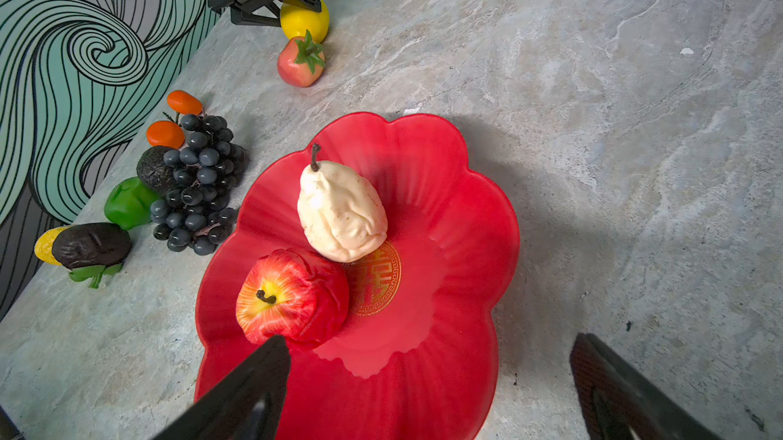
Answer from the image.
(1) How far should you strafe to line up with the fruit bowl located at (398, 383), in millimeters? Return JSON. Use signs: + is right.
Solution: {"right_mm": -19}
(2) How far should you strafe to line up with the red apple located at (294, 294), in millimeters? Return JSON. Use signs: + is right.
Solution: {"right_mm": -89}
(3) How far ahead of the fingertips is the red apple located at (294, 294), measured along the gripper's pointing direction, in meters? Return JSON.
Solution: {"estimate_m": 0.08}
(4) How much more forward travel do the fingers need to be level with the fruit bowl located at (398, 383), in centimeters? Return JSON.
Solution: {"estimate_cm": 6}
